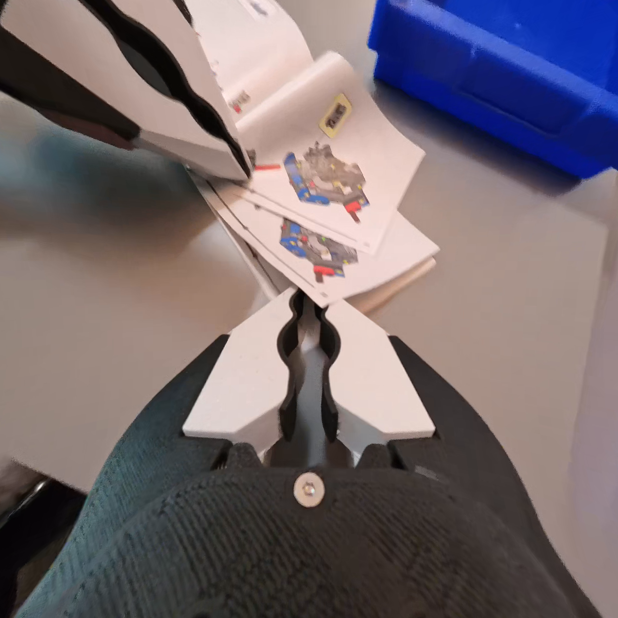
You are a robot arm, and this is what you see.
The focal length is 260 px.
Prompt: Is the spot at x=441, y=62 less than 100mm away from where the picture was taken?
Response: nope

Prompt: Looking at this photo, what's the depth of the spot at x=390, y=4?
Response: roughly 149mm

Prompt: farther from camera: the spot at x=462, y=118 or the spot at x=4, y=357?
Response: the spot at x=462, y=118

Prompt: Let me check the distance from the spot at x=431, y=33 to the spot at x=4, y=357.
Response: roughly 293mm

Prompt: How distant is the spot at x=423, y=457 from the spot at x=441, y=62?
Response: roughly 223mm

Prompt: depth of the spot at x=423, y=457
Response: roughly 59mm

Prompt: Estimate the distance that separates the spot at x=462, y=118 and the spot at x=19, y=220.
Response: roughly 300mm

